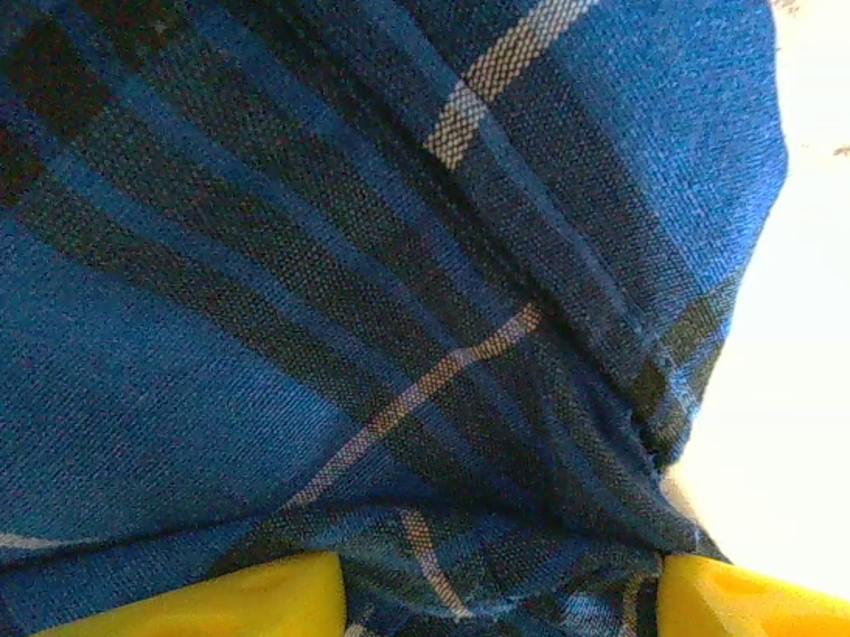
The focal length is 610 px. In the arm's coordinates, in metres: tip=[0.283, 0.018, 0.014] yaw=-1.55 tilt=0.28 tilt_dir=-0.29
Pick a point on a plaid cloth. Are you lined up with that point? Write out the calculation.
Plaid cloth: pixel (375, 250)
Going straight down, the gripper lands at: (501, 584)
Error right in the image ≈ -0.016 m
Error up in the image ≈ 0.050 m
Image right, in the arm's axes = (cos(yaw), sin(yaw)) = (cos(-1.55), sin(-1.55)) = (0.021, -1.000)
Image up, in the arm's axes = (-sin(yaw), cos(yaw)) = (1.000, 0.021)
Move = error right × image right + error up × image up = -0.016 × (0.021, -1.000) + 0.050 × (1.000, 0.021) = (0.050, 0.017) m
Goal = tip + move = (0.283, 0.018) + (0.050, 0.017) = (0.333, 0.035) m
Distance to move = √(0.050² + 0.017²) = 0.053 m
Lined up (within 0.02 m)? 0.053 ≥ 0.02, so no
